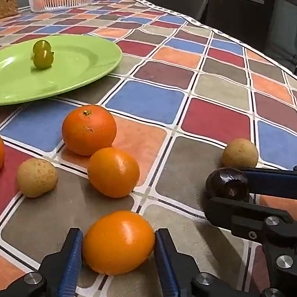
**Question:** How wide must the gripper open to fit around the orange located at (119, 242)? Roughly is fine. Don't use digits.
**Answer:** Four centimetres

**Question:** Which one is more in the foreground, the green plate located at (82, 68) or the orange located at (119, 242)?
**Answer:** The orange

